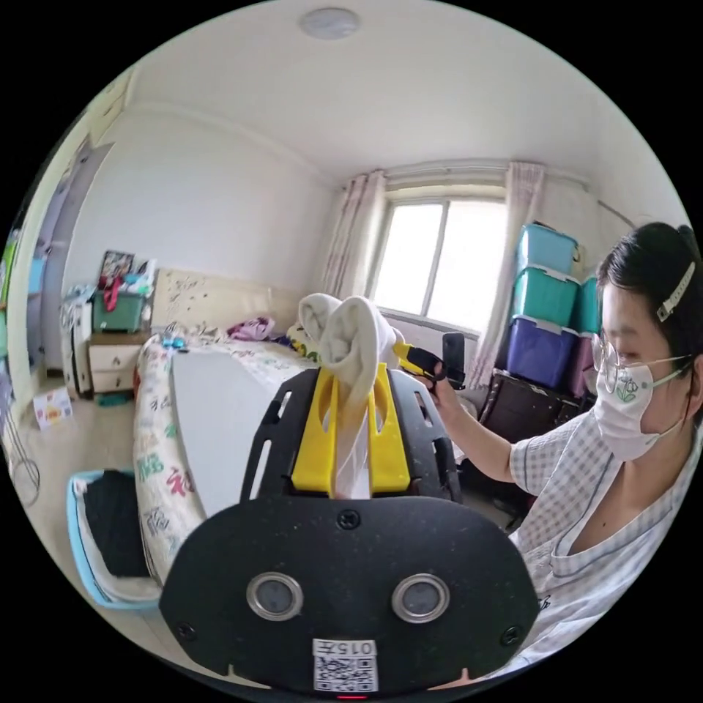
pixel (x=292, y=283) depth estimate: 2.6 m
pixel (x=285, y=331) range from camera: 2.5 m
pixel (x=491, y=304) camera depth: 1.4 m
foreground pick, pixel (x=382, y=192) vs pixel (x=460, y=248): pixel (x=460, y=248)
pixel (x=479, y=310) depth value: 1.7 m
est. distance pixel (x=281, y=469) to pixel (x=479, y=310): 2.1 m
